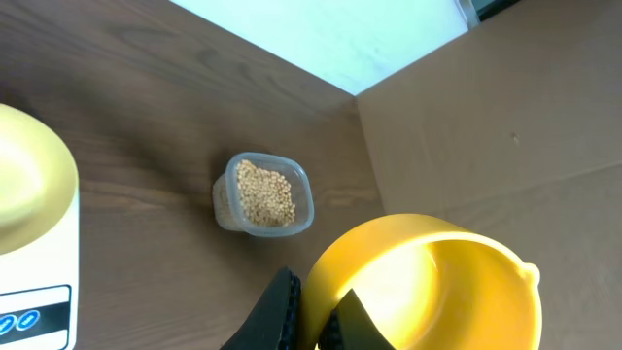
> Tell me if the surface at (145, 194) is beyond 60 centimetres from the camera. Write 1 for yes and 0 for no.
0
